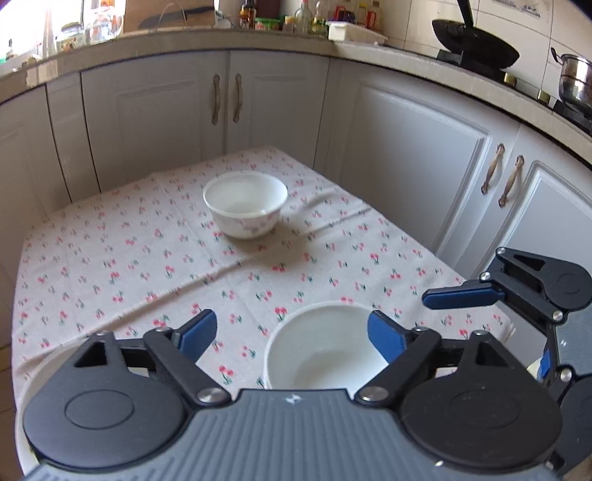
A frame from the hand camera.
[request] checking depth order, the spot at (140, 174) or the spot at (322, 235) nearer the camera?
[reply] the spot at (322, 235)
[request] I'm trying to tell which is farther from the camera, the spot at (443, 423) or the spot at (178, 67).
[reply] the spot at (178, 67)
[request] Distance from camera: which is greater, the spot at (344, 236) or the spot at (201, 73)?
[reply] the spot at (201, 73)
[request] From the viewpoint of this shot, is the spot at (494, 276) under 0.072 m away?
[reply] no
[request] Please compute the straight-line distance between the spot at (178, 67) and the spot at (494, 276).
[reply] 0.73 m
